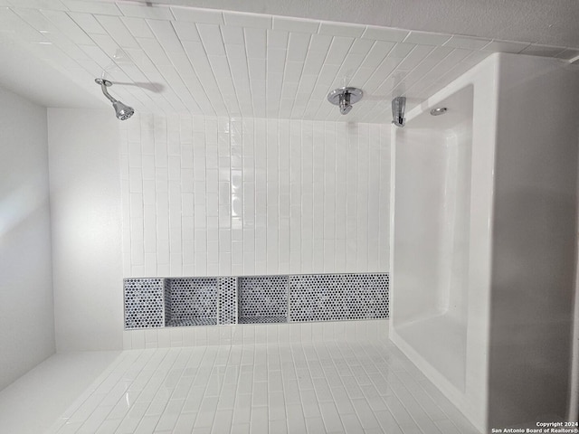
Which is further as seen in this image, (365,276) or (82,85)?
(365,276)

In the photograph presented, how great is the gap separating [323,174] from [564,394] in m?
1.38

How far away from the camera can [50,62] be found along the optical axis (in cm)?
90

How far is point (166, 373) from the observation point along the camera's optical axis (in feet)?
3.76

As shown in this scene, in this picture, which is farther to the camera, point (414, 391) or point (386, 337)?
point (386, 337)

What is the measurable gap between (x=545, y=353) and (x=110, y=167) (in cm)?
220

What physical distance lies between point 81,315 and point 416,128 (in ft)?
7.49

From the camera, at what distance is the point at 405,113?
1.33 m

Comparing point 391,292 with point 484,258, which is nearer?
point 484,258

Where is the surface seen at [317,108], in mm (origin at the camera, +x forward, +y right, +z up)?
(1234, 155, 594)

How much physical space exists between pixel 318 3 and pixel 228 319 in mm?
1511

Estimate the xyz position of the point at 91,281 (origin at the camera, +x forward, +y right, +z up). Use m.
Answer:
(1.31, -1.14, -0.37)

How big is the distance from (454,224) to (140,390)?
6.41ft

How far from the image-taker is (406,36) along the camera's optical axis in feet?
2.40

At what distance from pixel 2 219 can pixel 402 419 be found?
194 centimetres

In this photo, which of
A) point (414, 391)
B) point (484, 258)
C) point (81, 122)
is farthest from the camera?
point (81, 122)

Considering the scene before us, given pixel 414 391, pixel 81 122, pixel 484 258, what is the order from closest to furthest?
pixel 484 258, pixel 414 391, pixel 81 122

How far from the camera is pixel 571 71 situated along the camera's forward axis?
2.77 feet

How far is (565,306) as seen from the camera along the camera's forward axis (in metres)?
0.87

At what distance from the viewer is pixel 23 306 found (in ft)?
3.67

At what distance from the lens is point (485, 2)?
62cm

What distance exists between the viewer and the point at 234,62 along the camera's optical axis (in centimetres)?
87

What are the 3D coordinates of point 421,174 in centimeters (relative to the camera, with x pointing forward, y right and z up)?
(147, 85, 27)
